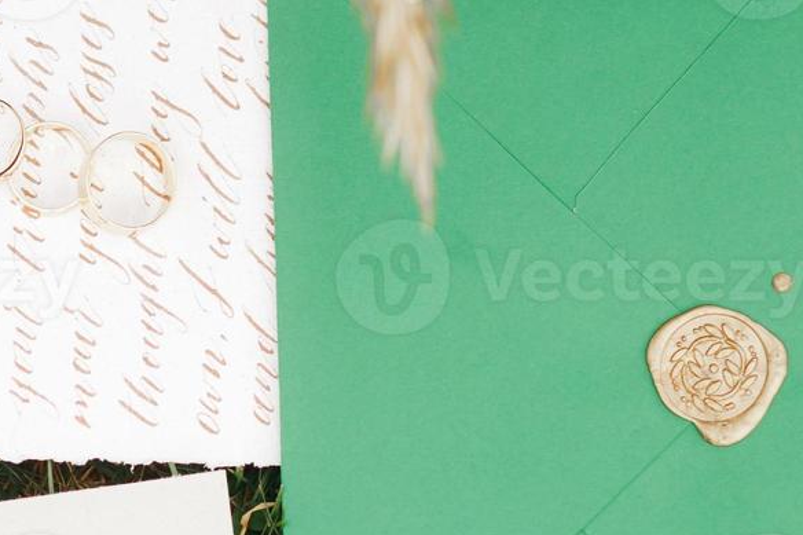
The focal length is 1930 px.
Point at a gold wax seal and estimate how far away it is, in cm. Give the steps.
Position in the image: (717, 370)
Edges: (663, 328), (766, 411)
Size in the image = √((766 − 663)² + (411 − 328)²) = 132 px
Real size ≈ 3.0 cm
Depth = focal length × real size ÷ size in the image = 1930 × 3.0 ÷ 132 = 43.9 cm
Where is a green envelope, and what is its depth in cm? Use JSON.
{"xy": [543, 362], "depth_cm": 44.1}
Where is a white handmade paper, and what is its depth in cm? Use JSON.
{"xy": [30, 30], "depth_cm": 44.3}
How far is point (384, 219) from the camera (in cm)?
43.9
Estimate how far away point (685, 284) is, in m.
0.44
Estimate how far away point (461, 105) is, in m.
0.44
